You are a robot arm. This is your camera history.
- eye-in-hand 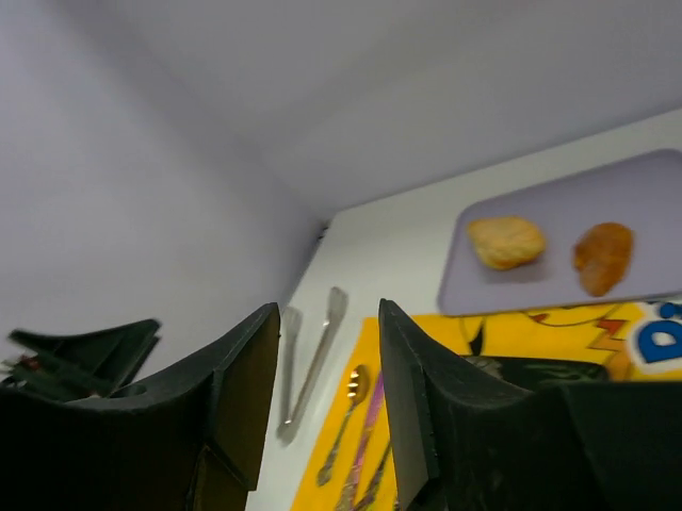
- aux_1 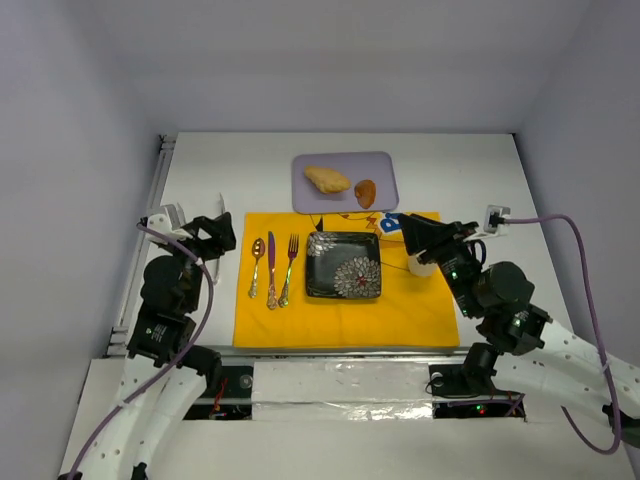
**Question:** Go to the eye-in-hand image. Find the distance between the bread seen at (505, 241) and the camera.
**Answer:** 52.7 cm

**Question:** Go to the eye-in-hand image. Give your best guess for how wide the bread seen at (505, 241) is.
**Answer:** 8.2 cm

